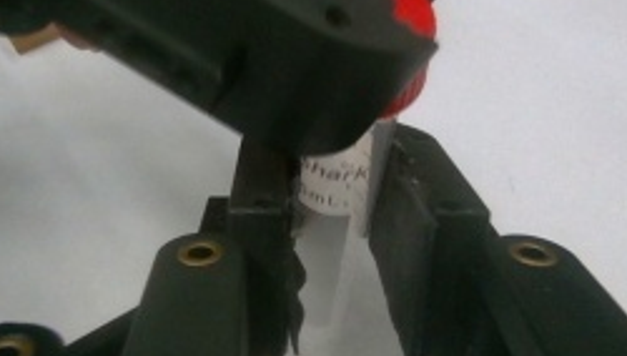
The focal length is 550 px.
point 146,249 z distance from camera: 23.3cm.
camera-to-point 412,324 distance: 10.1cm.
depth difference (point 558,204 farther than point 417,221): 15.9cm.
